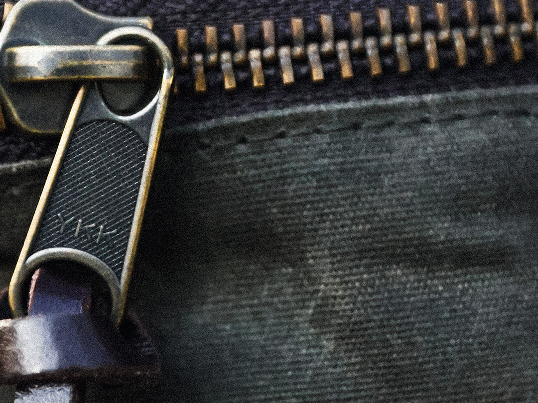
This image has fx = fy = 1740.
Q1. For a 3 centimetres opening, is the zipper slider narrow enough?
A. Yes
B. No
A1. A. Yes

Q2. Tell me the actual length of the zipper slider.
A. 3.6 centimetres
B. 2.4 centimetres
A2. A. 3.6 centimetres

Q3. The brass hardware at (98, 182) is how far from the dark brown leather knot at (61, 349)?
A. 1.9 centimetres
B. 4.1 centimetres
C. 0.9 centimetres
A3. A. 1.9 centimetres

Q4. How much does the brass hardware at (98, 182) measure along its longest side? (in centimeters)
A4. 3.5 centimetres.

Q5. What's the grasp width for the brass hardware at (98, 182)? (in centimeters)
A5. 1.1 centimetres.

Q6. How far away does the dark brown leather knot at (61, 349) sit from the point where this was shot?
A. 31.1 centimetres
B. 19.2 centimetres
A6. B. 19.2 centimetres

